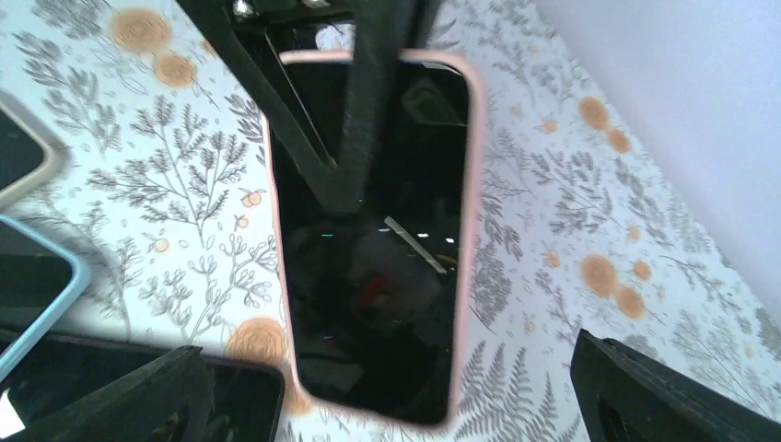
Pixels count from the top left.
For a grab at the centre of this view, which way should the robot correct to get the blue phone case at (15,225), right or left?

left

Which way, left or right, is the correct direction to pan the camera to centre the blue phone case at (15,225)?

left

